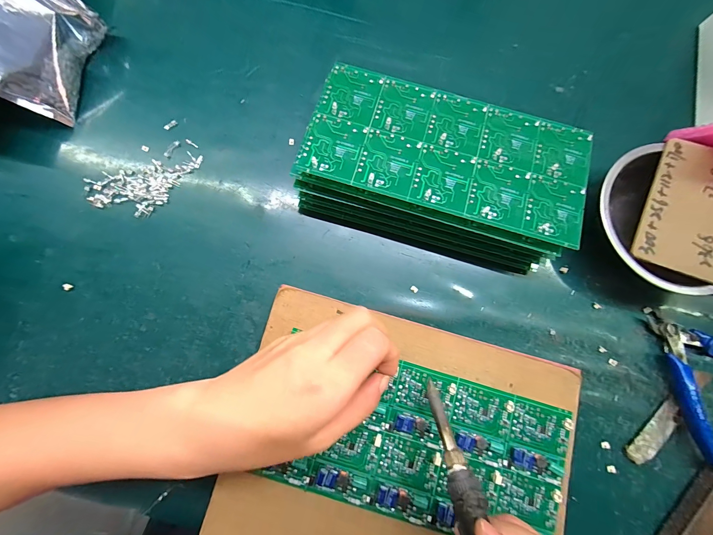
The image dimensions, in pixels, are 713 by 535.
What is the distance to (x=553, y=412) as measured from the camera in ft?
0.77

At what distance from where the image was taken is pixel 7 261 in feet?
0.89

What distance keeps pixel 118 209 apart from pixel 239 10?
242mm

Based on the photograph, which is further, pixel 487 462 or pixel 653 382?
pixel 653 382

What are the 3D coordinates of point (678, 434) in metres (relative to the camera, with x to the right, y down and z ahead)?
(0.274, 0.142, 0.259)

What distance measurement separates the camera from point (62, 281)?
26.6cm

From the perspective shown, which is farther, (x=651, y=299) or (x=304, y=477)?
(x=651, y=299)

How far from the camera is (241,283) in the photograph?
0.27m

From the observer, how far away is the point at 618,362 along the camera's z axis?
0.27 metres

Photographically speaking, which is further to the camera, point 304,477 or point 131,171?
point 131,171

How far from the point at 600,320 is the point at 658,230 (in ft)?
0.28

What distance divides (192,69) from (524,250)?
1.205 feet

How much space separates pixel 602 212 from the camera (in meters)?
0.25

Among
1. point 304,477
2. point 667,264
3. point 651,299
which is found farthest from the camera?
point 651,299

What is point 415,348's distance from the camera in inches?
9.88

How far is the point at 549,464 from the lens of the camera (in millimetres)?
221

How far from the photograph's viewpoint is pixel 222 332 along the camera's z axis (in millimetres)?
266

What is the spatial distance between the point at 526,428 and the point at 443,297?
115 millimetres

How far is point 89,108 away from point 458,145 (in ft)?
1.19

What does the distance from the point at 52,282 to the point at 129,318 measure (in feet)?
0.24

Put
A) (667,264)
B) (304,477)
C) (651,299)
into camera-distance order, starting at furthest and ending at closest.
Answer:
(651,299) > (667,264) > (304,477)

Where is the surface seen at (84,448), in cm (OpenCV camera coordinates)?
(-15.8, 10.5, 17.8)

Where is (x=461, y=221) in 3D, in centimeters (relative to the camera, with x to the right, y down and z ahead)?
(8.4, -3.7, 24.5)
